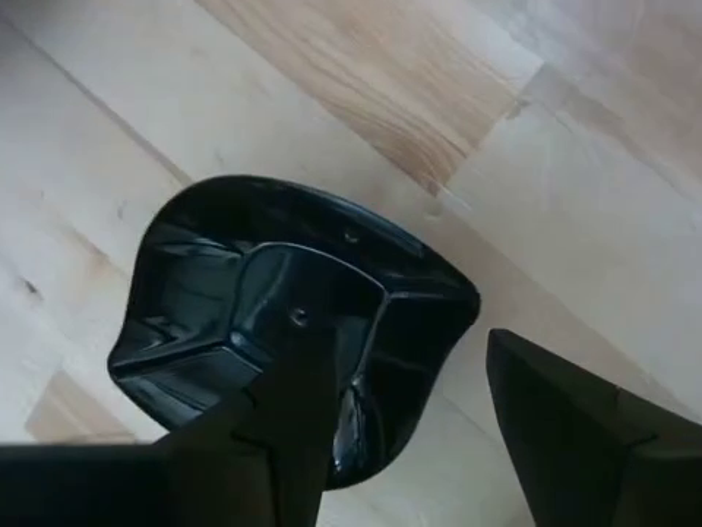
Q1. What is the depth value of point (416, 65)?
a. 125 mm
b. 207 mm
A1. a

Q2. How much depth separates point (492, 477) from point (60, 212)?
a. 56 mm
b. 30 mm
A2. b

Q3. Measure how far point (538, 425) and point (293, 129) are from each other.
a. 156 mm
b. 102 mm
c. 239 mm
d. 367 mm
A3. b

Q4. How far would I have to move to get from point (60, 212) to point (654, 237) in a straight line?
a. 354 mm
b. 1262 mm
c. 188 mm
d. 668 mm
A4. c

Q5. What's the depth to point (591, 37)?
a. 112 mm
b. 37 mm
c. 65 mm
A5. a

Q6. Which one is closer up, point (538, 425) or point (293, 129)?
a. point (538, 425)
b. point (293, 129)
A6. a

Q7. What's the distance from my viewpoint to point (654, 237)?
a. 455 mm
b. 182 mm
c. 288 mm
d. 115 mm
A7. d

